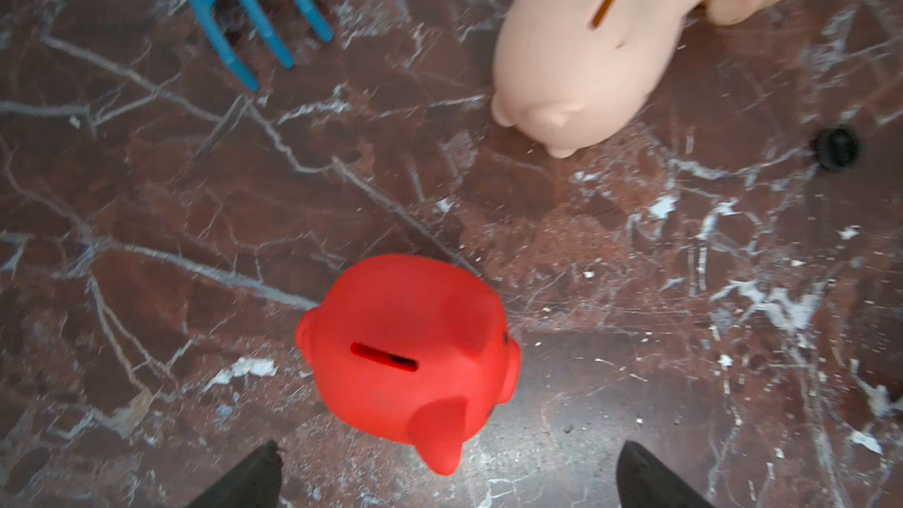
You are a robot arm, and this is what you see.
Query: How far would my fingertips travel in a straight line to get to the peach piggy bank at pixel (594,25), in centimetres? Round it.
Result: 19cm, roughly.
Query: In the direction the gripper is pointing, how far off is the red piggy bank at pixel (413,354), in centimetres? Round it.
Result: I'd say 6cm.
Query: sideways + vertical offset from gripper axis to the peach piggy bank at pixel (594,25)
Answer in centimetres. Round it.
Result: The sideways and vertical offset from the gripper's axis to the peach piggy bank at pixel (594,25) is 7cm to the right and 11cm up.
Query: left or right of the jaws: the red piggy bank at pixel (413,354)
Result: It's left for the red piggy bank at pixel (413,354).
